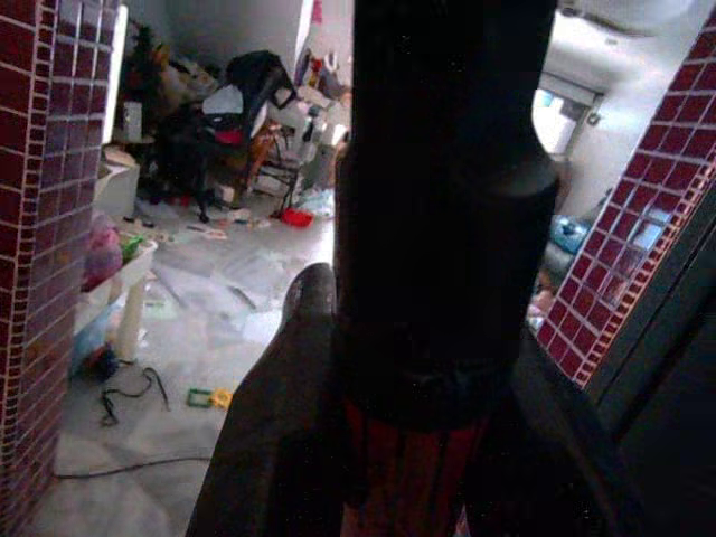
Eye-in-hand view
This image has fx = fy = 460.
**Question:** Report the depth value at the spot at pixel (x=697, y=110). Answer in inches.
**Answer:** 27.0 inches.

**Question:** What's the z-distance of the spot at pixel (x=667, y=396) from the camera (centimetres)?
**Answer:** 71.7 centimetres.

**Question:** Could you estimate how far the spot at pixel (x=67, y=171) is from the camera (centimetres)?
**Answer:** 65.9 centimetres.

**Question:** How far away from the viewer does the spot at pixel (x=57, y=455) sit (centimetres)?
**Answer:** 103.7 centimetres.

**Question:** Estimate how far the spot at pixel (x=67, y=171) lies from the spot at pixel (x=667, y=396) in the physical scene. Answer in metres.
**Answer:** 0.974 metres.

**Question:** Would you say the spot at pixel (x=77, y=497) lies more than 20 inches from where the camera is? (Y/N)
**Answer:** Y.

